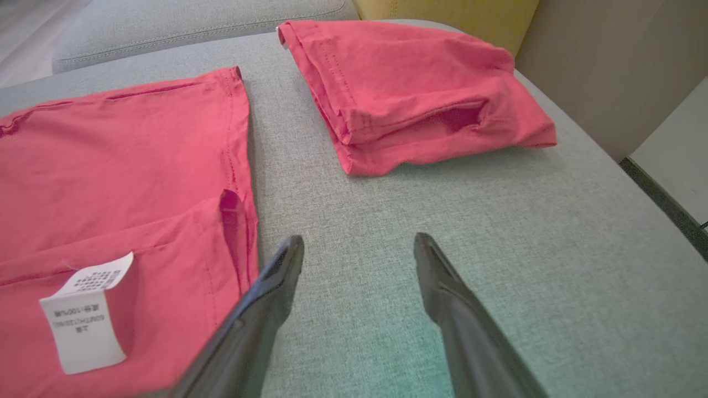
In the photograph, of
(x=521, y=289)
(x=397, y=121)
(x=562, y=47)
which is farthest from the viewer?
(x=562, y=47)

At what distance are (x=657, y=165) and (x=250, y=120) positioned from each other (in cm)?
86.8

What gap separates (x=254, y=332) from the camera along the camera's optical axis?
6.7 cm

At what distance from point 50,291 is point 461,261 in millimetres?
210

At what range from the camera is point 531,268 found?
0.144m

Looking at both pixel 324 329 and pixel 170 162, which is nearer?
pixel 324 329

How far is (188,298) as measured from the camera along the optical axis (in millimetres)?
126

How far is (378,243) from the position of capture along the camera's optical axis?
151 millimetres

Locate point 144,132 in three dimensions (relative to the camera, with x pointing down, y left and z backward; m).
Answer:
(-0.065, 0.154, -0.195)

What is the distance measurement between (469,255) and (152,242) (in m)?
0.169

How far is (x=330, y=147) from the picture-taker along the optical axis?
0.187 m

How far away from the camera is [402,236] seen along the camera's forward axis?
0.153 meters

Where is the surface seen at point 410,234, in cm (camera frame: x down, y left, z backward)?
(0.8, -3.1, -15.4)

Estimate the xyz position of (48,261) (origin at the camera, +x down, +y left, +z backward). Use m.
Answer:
(0.022, 0.164, -0.138)

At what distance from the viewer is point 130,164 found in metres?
0.178

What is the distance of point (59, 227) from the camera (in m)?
0.152

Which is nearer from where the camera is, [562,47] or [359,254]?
[359,254]

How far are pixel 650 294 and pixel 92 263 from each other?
11.66 inches

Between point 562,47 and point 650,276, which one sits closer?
point 650,276

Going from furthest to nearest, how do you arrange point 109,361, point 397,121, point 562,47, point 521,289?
point 562,47 → point 397,121 → point 521,289 → point 109,361

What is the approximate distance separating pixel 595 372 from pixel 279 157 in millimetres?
205

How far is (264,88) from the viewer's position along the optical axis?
8.97 inches

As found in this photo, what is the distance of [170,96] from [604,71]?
0.614 metres
